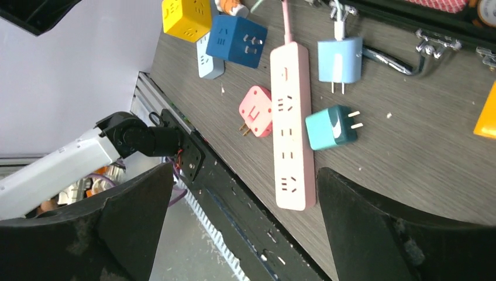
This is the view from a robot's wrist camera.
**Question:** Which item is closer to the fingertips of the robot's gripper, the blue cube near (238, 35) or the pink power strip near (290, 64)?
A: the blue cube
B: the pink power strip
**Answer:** B: the pink power strip

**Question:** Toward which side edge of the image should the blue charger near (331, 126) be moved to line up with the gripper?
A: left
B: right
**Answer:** A: left

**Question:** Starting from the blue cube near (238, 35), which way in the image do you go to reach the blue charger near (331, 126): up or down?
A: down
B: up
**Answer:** A: down

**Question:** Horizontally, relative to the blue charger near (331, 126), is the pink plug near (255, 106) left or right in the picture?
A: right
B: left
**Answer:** B: left

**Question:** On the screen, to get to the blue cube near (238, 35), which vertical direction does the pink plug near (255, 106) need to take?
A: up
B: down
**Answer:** A: up

